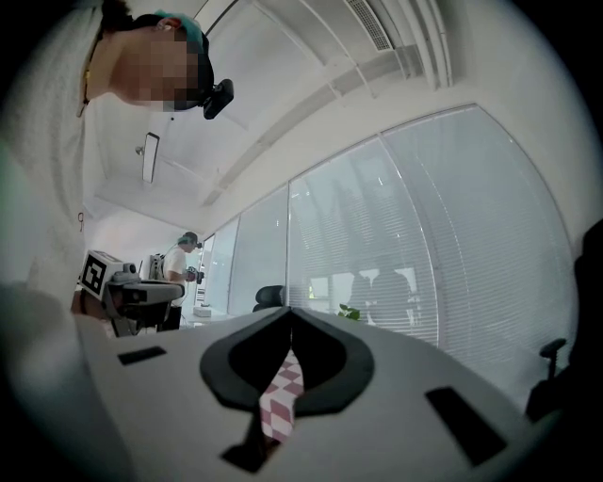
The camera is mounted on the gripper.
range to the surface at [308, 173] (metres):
1.5
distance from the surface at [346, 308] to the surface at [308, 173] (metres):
1.4
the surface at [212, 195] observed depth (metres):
3.4
